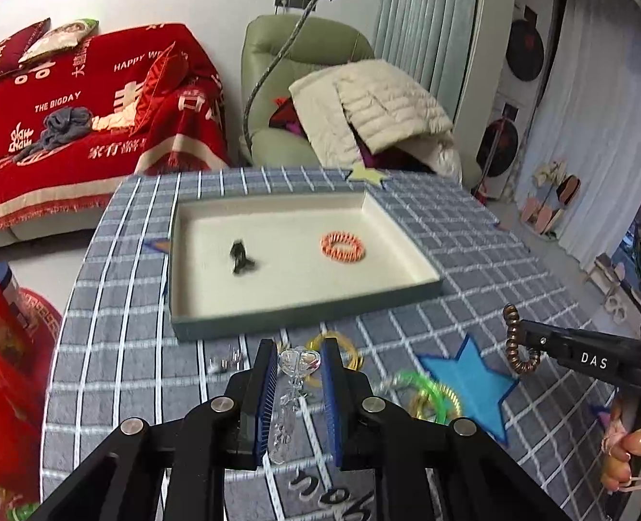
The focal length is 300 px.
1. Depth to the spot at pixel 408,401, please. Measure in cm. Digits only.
23.5
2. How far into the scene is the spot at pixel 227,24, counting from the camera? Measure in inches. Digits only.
49.4
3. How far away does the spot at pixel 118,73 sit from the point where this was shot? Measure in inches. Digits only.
40.9
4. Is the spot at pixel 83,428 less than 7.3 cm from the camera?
no
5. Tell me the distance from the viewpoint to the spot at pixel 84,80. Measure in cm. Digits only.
95.9
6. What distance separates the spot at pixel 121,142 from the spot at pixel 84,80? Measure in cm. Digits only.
70.9
